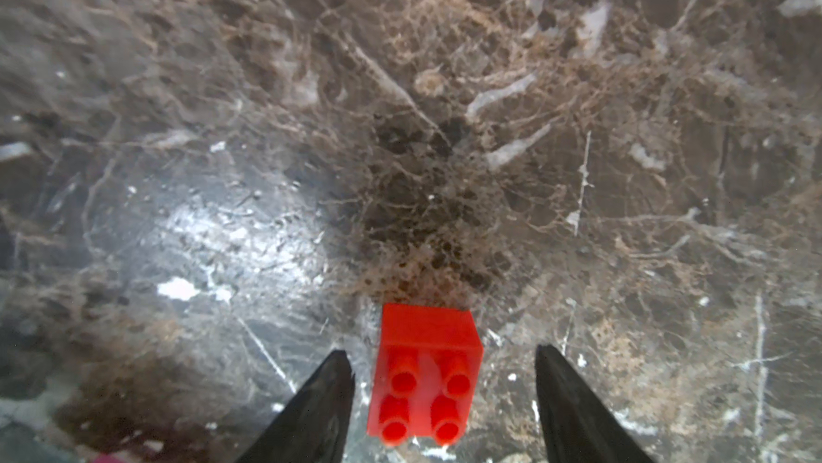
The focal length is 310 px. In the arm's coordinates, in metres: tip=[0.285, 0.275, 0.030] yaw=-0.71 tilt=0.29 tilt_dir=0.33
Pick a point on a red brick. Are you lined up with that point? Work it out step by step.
Red brick: pixel (426, 369)
Going straight down, the gripper lands at: (445, 367)
Offset right in the image ≈ -0.006 m
Offset up in the image ≈ 0.001 m
Image right, in the arm's axes = (cos(yaw), sin(yaw)) = (cos(-0.71), sin(-0.71)) = (0.758, -0.652)
Image up, in the arm's axes = (-sin(yaw), cos(yaw)) = (0.652, 0.758)
Move = offset right * image right + offset up * image up = -0.006 * (0.758, -0.652) + 0.001 * (0.652, 0.758) = (-0.004, 0.005) m
Target = tip + move = (0.285, 0.275) + (-0.004, 0.005) = (0.281, 0.280) m
Length of the move = sqrt((-0.004)^2 + 0.005^2) = 0.006 m
Lined up (within 0.02 m)? 0.006 < 0.02, so yes
